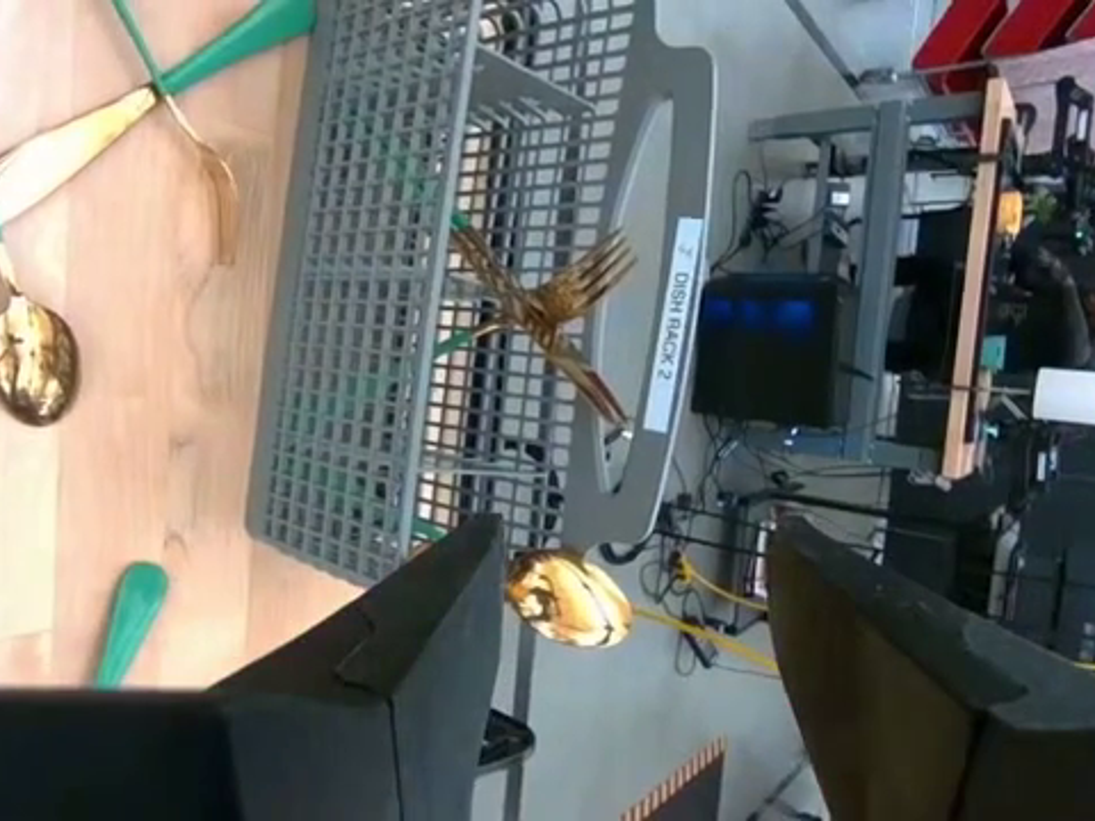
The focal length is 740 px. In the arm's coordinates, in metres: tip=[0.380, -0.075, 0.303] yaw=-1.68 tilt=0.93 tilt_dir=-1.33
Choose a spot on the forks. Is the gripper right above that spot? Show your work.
Forks: pixel (546, 302)
Spot straight below the gripper: (1, 415)
Error right in the picture ≈ 0.202 m
Error up in the picture ≈ 0.053 m
Picture right, in the arm's axes = (cos(yaw), sin(yaw)) = (cos(-1.68), sin(-1.68)) = (-0.109, -0.994)
Picture up, in the arm's axes = (-sin(yaw), cos(yaw)) = (0.994, -0.109)
Move = error right · picture right + error up · picture up = 0.202 · (-0.109, -0.994) + 0.053 · (0.994, -0.109) = (0.031, -0.207) m
Target = tip + move = (0.380, -0.075) + (0.031, -0.207) = (0.411, -0.282) m
Distance to move = √(0.031² + (-0.207)²) = 0.209 m
Lined up (within 0.02 m)? 0.209 ≥ 0.02, so no
